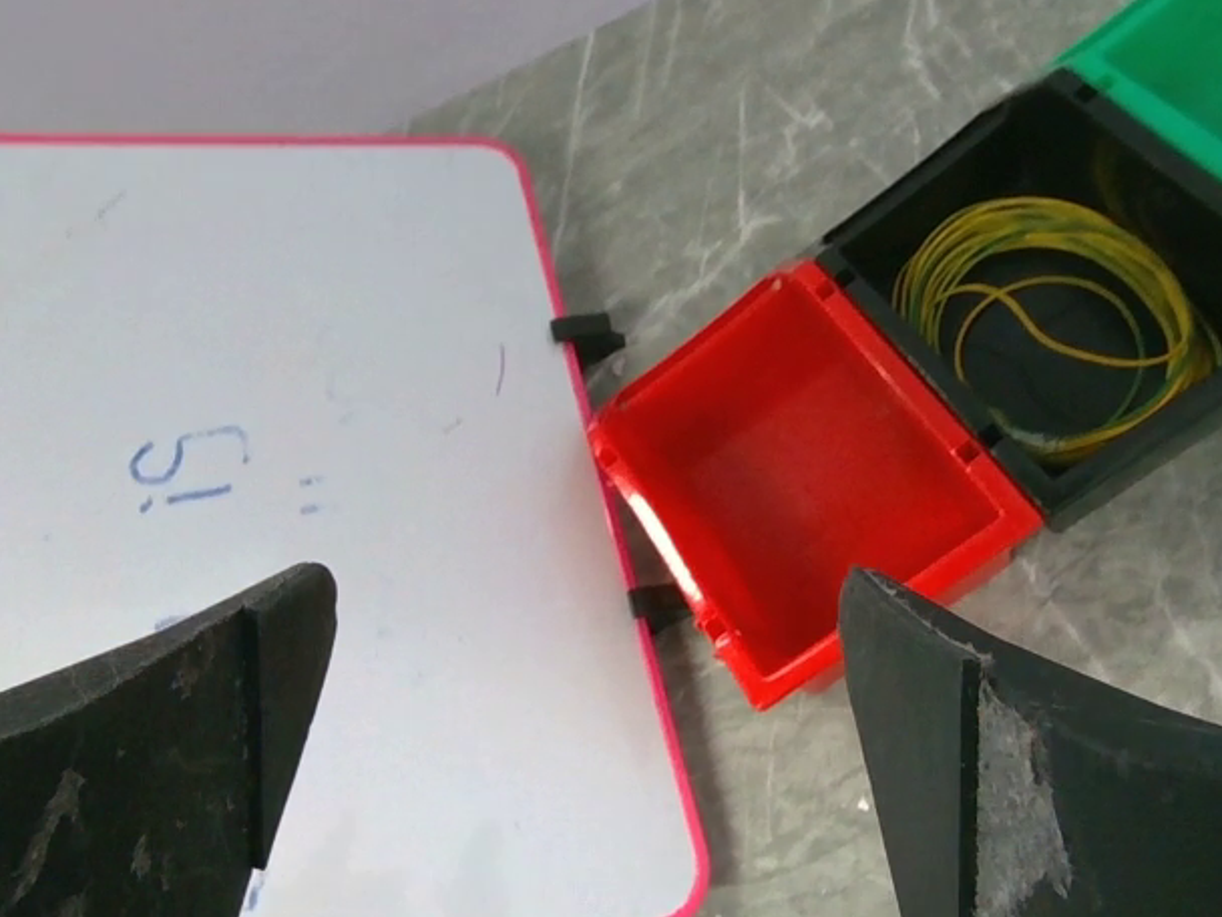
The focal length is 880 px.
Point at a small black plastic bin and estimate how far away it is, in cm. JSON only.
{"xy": [1050, 145], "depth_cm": 36.9}
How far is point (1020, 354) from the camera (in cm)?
38.6
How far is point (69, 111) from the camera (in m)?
0.593
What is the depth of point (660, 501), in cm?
37.5
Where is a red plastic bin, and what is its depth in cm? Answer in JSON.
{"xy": [794, 467], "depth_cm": 41.7}
